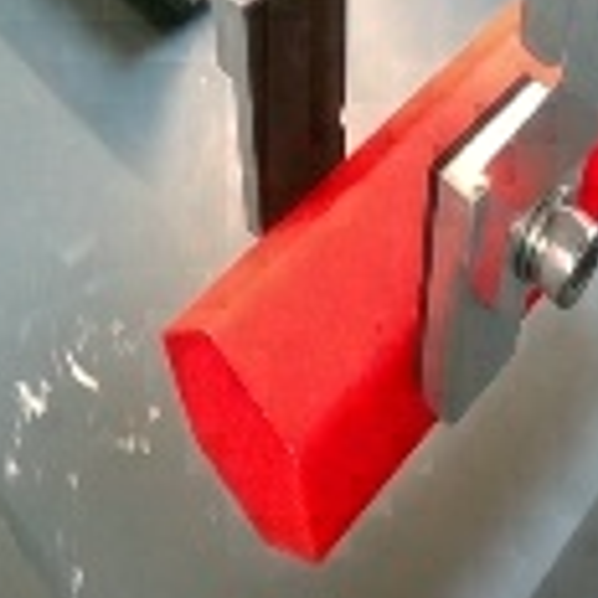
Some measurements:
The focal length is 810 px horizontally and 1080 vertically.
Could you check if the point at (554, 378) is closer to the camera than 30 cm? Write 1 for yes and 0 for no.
1
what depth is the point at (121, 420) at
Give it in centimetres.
23.4
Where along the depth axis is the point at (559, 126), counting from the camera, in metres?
0.107
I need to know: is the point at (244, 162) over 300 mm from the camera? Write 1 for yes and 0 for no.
0
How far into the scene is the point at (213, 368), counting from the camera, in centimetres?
12.5
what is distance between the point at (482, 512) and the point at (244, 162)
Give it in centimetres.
11.4
